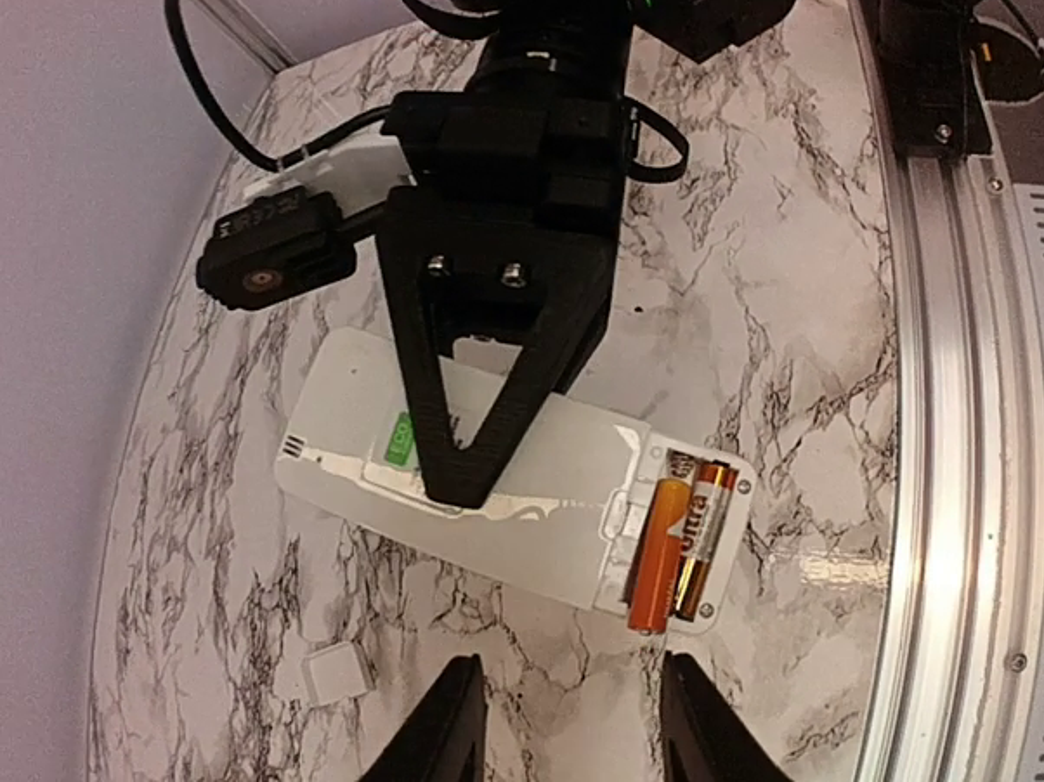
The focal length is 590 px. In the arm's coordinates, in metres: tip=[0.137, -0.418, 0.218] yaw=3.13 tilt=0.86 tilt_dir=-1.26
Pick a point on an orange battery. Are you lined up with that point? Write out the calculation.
Orange battery: pixel (656, 578)
Spot straight below the gripper: (716, 623)
Offset right in the image ≈ 0.004 m
Offset up in the image ≈ 0.021 m
Image right, in the arm's axes = (cos(yaw), sin(yaw)) = (cos(3.13), sin(3.13)) = (-1.000, 0.012)
Image up, in the arm's axes = (-sin(yaw), cos(yaw)) = (-0.012, -1.000)
Move = offset right × image right + offset up × image up = 0.004 × (-1.000, 0.012) + 0.021 × (-0.012, -1.000) = (-0.004, -0.021) m
Goal = tip + move = (0.137, -0.418) + (-0.004, -0.021) = (0.133, -0.439) m
Distance to move = √((-0.004)² + (-0.021)²) = 0.021 m
Lined up (within 0.02 m)? 0.021 ≥ 0.02, so no
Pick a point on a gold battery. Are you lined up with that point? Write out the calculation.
Gold battery: pixel (706, 512)
Spot straight below the gripper: (716, 623)
Offset right in the image ≈ 0.018 m
Offset up in the image ≈ 0.038 m
Image right, in the arm's axes = (cos(yaw), sin(yaw)) = (cos(3.13), sin(3.13)) = (-1.000, 0.012)
Image up, in the arm's axes = (-sin(yaw), cos(yaw)) = (-0.012, -1.000)
Move = offset right × image right + offset up × image up = 0.018 × (-1.000, 0.012) + 0.038 × (-0.012, -1.000) = (-0.018, -0.038) m
Goal = tip + move = (0.137, -0.418) + (-0.018, -0.038) = (0.119, -0.456) m
Distance to move = √((-0.018)² + (-0.038)²) = 0.042 m
Lined up (within 0.02 m)? 0.042 ≥ 0.02, so no
